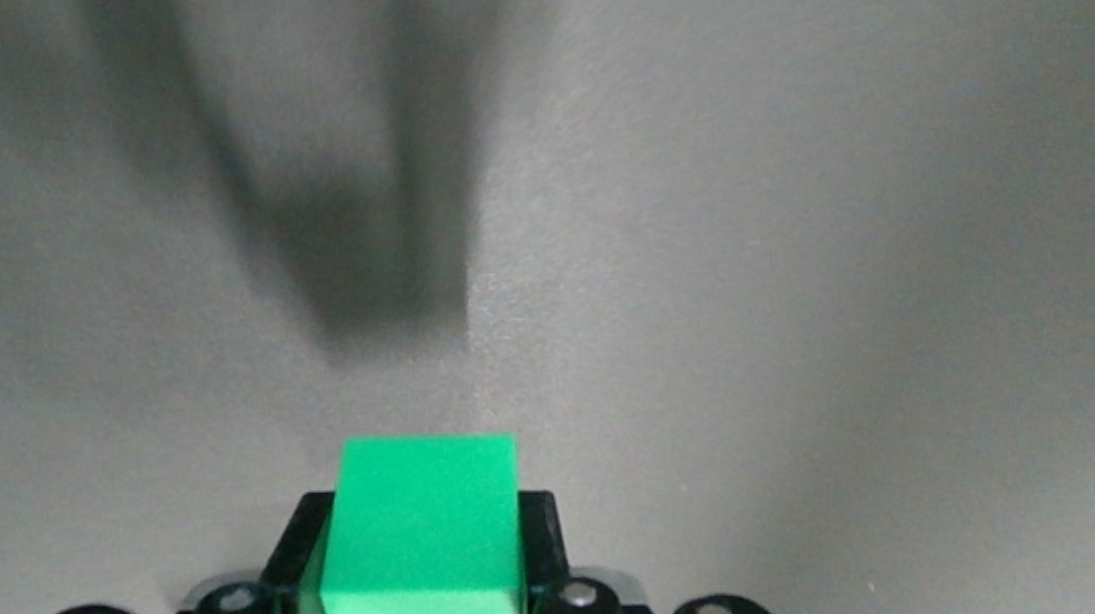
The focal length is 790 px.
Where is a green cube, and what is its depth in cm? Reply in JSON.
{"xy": [420, 590], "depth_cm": 13.2}
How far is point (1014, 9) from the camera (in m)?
0.16
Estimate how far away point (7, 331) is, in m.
0.18
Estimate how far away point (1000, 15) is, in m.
0.16
